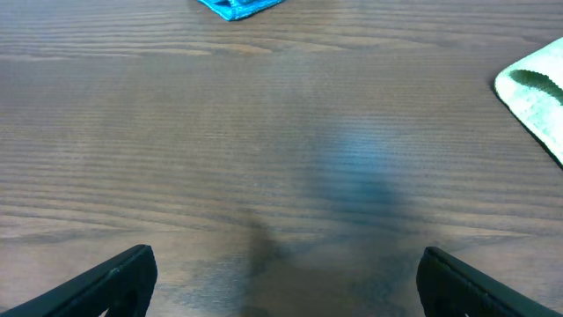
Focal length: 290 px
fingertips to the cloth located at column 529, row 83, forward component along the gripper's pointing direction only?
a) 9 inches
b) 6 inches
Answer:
b
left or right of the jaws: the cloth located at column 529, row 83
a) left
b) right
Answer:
b
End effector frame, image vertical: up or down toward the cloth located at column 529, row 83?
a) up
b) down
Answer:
a
